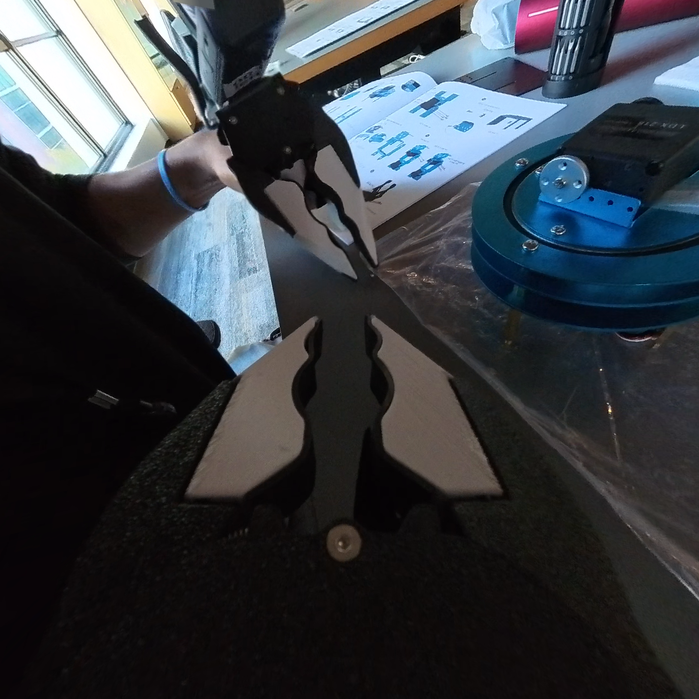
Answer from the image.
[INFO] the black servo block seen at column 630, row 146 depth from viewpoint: 12 centimeters
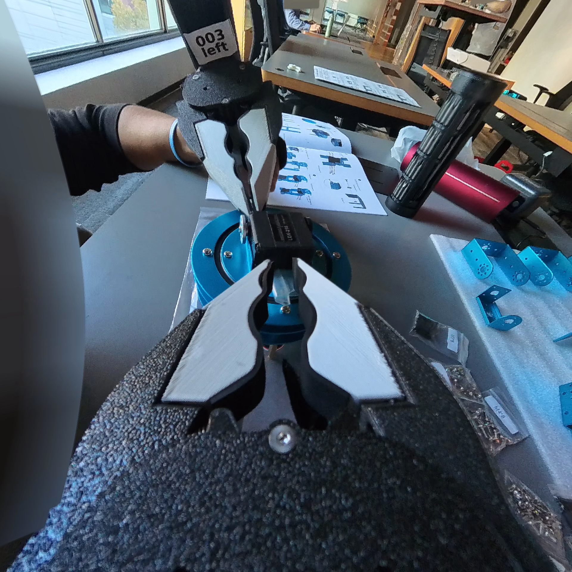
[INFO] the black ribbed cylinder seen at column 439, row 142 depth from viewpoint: 32 centimeters
